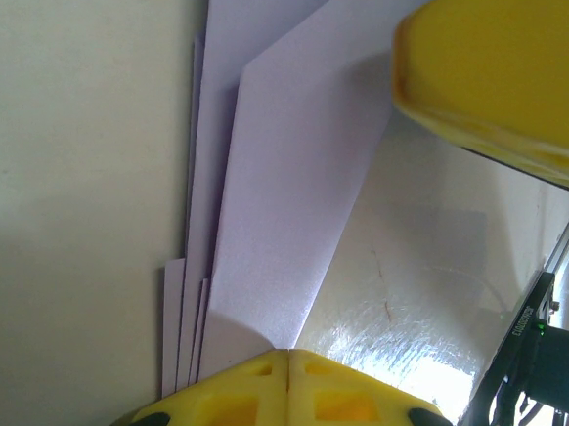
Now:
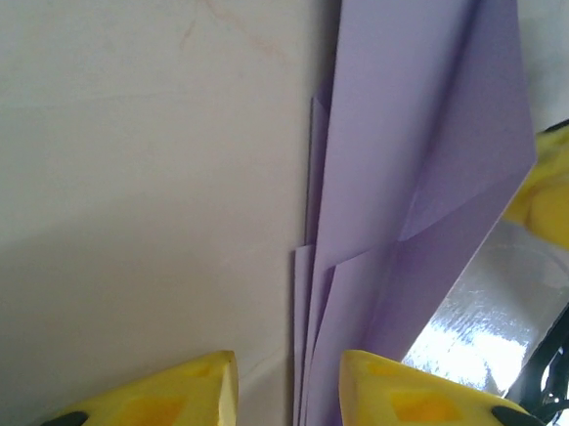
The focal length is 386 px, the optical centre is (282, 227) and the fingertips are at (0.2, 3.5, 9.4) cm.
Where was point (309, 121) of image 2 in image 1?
[189, 78]
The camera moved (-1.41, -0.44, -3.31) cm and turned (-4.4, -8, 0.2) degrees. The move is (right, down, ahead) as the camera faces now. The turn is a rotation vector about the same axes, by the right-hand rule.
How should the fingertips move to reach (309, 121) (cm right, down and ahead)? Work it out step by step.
Same point in image 1: (189, 78)
Lens distortion: small
Without the rotation = (189, 78) rotated by (4.4, 8, -0.2) degrees = (242, 47)
Shift in y = 47 - 121 = -74 px
Pixels from centre = 47 - 227 = -180 px
Depth = (focal length * move down - pixels from centre * move ahead) / shift = (386 * (-0.44) - (-180) * (-3.31)) / (-74) = (-169.84 - 595.8) / (-74) = -765.64 / (-74) = 10.3 cm
Right of the camera = (x - centre x) * depth / focal length = (309 - 282) * 10.3 / 386 = 0.7 cm
Down from the camera = (y - centre y) * depth / focal length = (121 - 227) * 10.3 / 386 = -2.8 cm
Offset = (right, down, depth) - fingertips = (0.7, -2.8, 10.3) - (0.2, 3.5, 9.4) = (0.5, -6.3, 0.9) cm
Is that point where the fingertips would close? no
